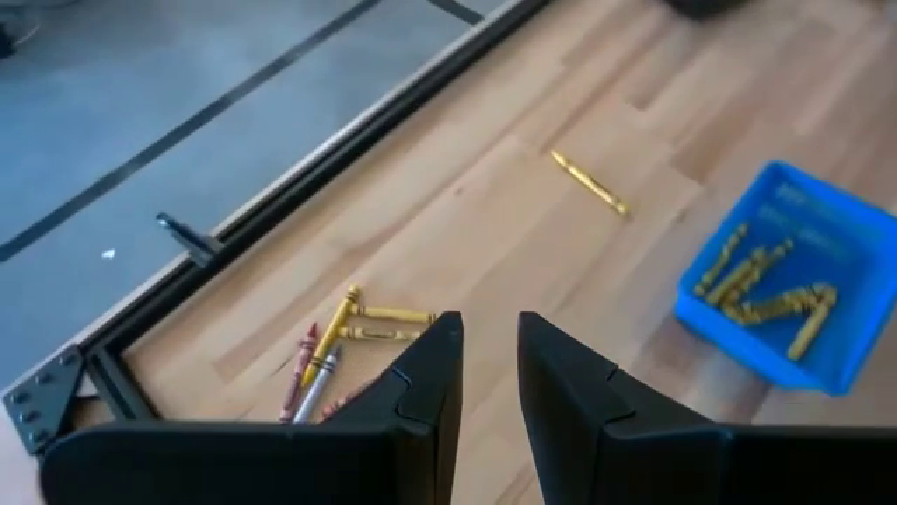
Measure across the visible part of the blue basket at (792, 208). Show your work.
Physical span ≈ 15.3 cm
Opposite edges: (748, 365), (843, 192)
Apparent span = √((843 - 748)² + (365 - 192)²) = 197 px
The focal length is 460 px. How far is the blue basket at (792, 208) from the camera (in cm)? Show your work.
Distance from the camera = focal length · physical span / apparent span = 460 · 15.3 / 197 = 35.7 cm
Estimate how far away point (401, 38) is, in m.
1.929
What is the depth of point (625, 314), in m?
0.372
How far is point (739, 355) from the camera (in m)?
0.334
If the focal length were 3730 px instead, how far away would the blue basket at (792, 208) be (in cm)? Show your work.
Distance from the camera = focal length · physical span / apparent span = 3730 · 15.3 / 197 = 289.7 cm
